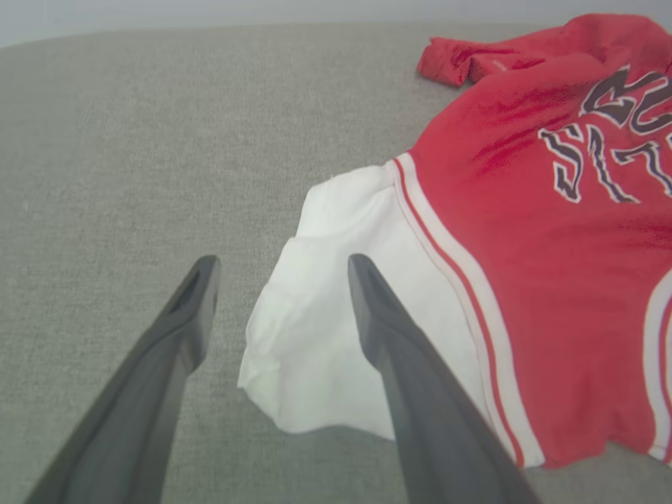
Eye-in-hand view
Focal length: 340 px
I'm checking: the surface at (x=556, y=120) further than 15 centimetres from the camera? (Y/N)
Y
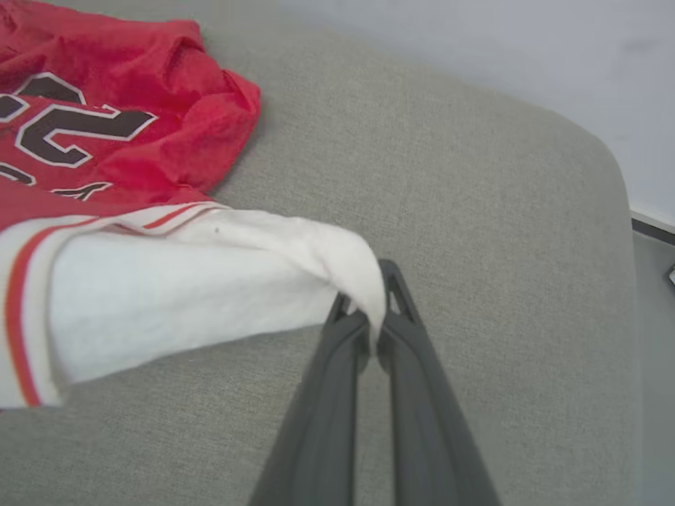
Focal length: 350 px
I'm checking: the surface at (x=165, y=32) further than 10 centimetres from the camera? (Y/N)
Y
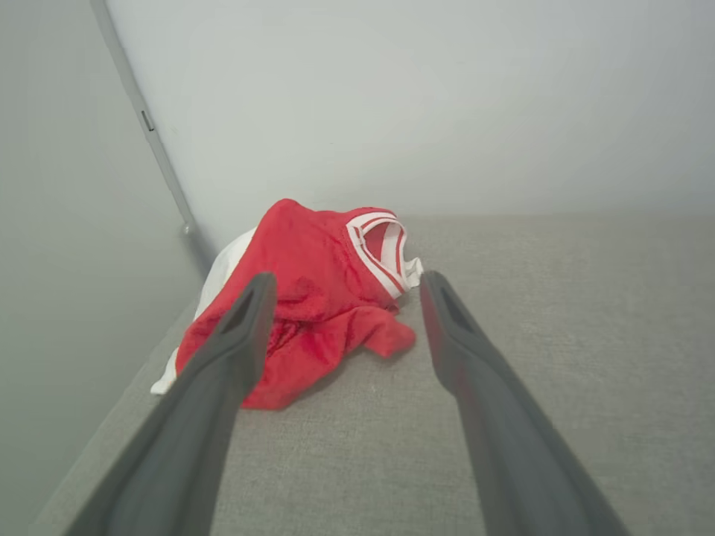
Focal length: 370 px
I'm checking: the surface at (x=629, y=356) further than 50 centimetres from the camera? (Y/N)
N
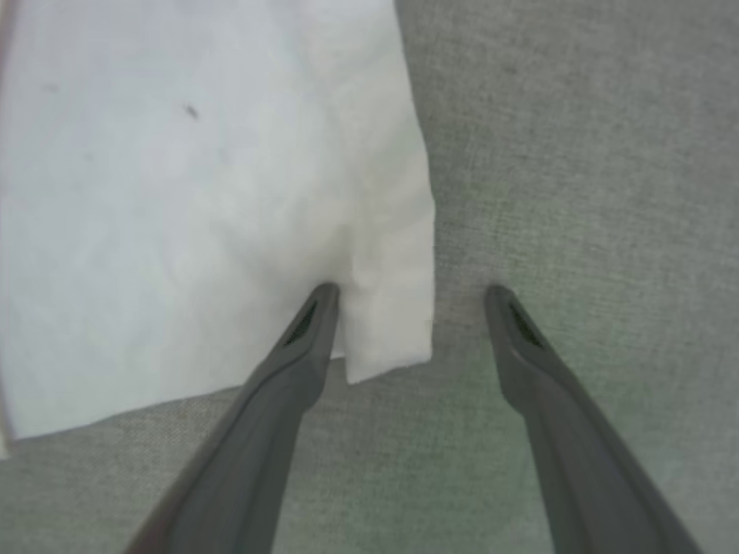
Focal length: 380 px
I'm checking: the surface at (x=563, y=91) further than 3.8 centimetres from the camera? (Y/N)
Y
